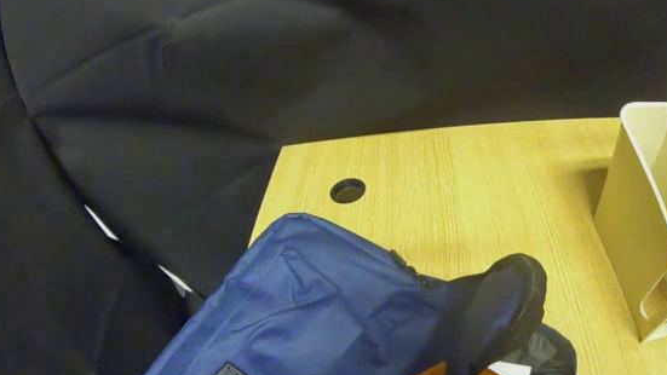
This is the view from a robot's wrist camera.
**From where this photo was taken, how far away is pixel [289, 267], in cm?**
Its depth is about 40 cm.

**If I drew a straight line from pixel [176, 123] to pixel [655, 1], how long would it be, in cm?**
The distance is about 78 cm.

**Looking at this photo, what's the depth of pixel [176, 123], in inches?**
Roughly 25 in from the viewpoint.

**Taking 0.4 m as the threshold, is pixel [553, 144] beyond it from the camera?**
Yes.

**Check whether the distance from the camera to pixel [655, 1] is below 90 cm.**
Yes.

